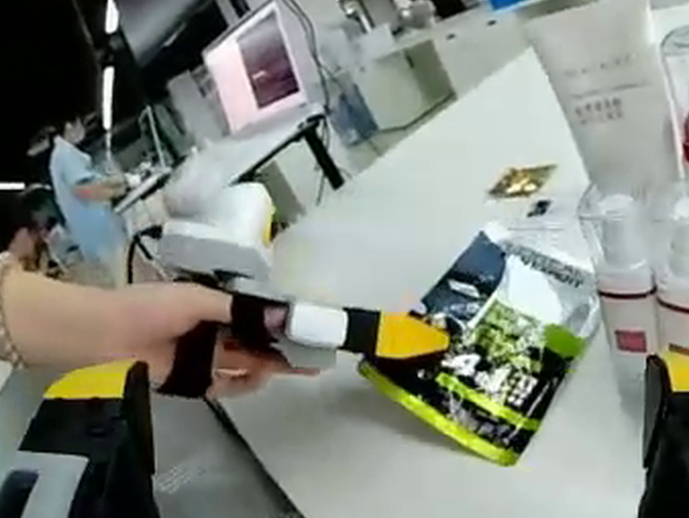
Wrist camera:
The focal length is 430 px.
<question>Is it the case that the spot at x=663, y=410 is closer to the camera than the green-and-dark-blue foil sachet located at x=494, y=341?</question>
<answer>Yep.</answer>
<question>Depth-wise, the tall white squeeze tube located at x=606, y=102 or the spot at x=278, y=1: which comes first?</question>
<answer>tall white squeeze tube located at x=606, y=102</answer>
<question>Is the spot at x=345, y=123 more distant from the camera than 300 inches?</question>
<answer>Nope.</answer>
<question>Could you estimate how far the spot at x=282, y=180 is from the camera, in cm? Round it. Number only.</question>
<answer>217</answer>
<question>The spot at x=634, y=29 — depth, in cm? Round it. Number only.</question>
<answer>13</answer>
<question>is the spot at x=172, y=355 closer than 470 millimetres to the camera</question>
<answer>Yep.</answer>
